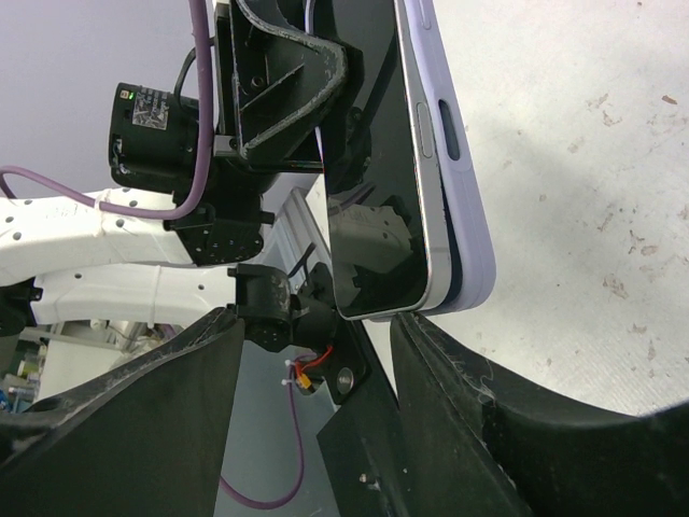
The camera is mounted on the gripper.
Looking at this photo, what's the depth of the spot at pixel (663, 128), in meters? approximately 0.343 m
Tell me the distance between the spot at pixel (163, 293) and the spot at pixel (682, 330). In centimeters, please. approximately 43.9 cm
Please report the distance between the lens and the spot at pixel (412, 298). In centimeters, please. approximately 14.2 cm
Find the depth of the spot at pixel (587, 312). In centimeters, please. approximately 35.3 cm
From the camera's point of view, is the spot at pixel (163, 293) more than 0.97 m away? no
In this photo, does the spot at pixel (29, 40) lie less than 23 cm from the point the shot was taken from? no
